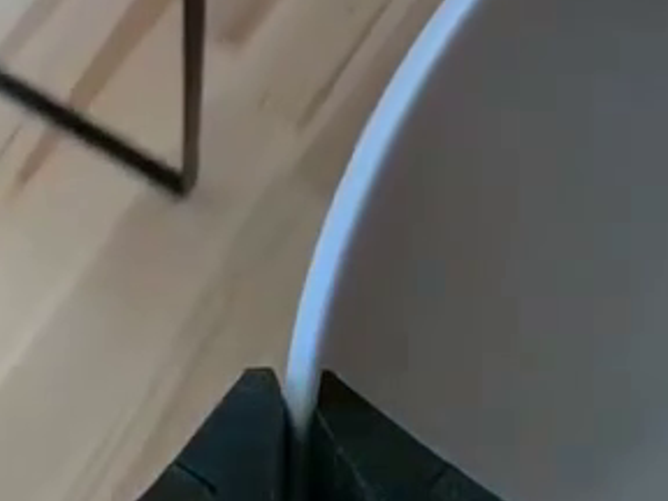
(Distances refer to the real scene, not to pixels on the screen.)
How much distance lies between the spot at column 121, row 165 and the spot at column 564, row 288, point to point?
about 24.7 centimeters
How much distance lies between the spot at column 557, row 490 and the spot at column 404, row 351, point to point?
about 4.2 centimeters
How much distance lies between the spot at column 33, row 161 and the spot at column 22, row 42, point to point?
about 6.4 centimeters
which is nearer, the spot at column 22, row 42 or the spot at column 564, row 288
the spot at column 564, row 288
What is the depth value of the spot at column 557, row 490?
about 13.1 centimeters
Would you say the spot at column 121, row 165 sits under 13 centimeters away from the camera?
no
I need the depth offset of the spot at column 284, row 332 relative to the spot at column 404, row 351, please.
about 20.4 centimeters
